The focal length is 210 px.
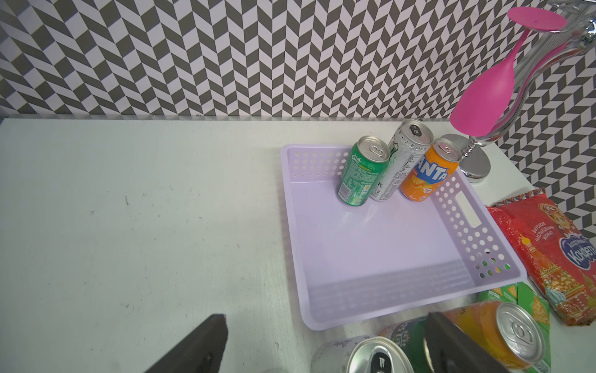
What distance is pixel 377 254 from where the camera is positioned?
1.202 ft

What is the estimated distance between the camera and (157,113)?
448 mm

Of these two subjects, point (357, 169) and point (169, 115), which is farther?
point (169, 115)

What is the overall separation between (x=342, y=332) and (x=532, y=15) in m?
0.530

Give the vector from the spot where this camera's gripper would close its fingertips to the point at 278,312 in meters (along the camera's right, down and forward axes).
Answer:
(-0.050, 0.095, 0.193)

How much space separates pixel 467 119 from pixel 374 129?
0.686ft

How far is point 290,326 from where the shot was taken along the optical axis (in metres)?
0.282

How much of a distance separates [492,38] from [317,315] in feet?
2.296

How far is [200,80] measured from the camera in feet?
1.375

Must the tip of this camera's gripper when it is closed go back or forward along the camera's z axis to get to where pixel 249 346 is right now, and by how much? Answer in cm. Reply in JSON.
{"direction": "forward", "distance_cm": 16.7}

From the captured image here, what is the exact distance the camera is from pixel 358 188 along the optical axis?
359 millimetres

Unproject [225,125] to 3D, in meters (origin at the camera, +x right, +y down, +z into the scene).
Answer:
(-0.195, -0.151, 0.455)

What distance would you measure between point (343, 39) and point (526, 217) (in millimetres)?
516

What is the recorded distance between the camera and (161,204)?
1.116 feet

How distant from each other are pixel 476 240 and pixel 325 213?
273 mm

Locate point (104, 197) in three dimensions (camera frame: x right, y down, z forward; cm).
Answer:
(-33.3, -0.3, 33.0)

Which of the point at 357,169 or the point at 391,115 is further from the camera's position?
the point at 391,115

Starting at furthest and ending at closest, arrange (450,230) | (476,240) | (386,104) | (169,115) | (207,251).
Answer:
(386,104) > (169,115) > (450,230) > (476,240) > (207,251)

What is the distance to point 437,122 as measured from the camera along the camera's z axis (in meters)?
0.647

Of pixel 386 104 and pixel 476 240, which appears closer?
pixel 476 240

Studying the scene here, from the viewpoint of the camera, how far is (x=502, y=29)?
1.613 feet

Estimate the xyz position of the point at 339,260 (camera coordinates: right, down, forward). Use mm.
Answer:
(41, 94, 346)

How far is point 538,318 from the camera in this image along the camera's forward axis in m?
0.335

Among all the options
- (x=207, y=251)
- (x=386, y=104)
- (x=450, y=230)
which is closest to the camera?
(x=207, y=251)

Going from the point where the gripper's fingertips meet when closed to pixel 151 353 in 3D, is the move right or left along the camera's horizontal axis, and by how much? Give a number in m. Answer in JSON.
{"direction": "left", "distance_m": 0.191}

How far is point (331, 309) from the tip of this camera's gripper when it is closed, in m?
0.232

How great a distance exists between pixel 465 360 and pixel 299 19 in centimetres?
48.1
